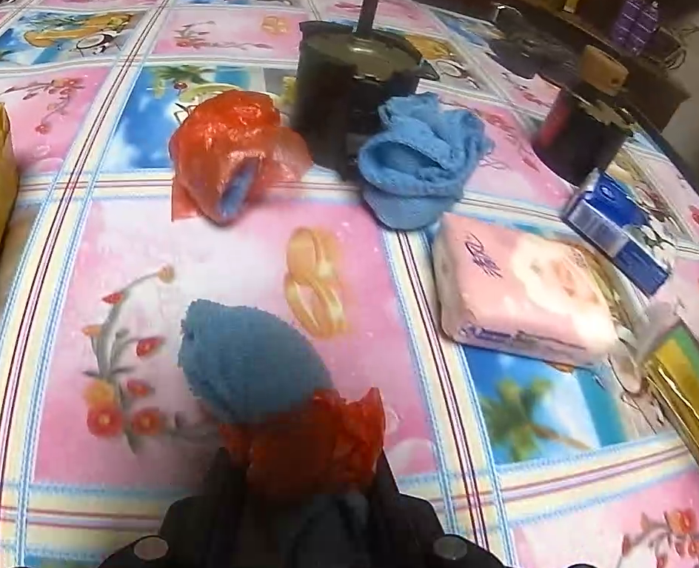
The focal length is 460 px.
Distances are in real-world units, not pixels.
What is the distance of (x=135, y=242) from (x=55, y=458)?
9.2cm

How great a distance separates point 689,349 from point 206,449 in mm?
239

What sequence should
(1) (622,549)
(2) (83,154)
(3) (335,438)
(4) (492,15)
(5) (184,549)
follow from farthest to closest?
(4) (492,15) > (2) (83,154) > (1) (622,549) > (3) (335,438) > (5) (184,549)

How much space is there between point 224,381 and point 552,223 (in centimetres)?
22.2

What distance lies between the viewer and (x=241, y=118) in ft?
0.59

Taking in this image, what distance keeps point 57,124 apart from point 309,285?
0.593 feet

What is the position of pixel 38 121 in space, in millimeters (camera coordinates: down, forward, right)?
(-104, 212, -179)

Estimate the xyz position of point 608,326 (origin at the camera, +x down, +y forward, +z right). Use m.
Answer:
(0.014, 0.171, 0.111)

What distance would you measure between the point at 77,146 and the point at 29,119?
0.06 metres

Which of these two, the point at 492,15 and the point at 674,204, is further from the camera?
the point at 492,15

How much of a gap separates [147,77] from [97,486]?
0.844ft

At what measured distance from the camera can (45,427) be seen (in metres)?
0.12

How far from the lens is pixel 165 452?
12.2 centimetres

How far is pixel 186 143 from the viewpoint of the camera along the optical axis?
0.17 metres

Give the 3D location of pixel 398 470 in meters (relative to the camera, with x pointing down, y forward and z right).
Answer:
(0.059, 0.136, 0.017)

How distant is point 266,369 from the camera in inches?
4.22

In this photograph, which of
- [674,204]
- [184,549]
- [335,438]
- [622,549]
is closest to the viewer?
[184,549]

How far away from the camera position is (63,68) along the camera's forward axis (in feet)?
0.84

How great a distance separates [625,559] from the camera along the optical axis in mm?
132

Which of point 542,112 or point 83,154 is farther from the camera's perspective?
point 542,112

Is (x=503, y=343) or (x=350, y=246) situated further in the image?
(x=350, y=246)

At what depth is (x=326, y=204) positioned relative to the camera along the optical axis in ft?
0.69

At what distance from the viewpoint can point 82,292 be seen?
15.0 cm
